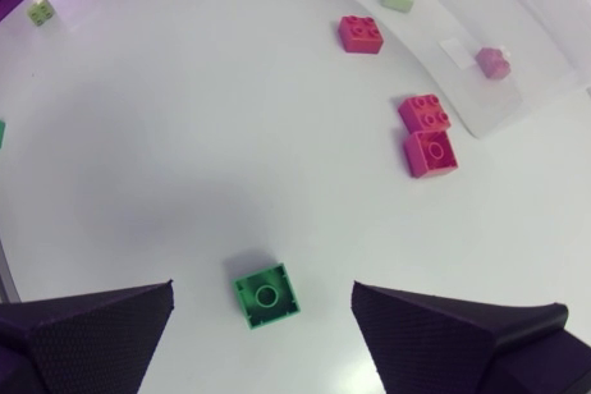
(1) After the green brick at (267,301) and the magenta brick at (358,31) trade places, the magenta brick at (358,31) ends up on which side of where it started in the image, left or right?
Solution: left
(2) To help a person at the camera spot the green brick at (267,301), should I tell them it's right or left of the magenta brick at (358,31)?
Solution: left
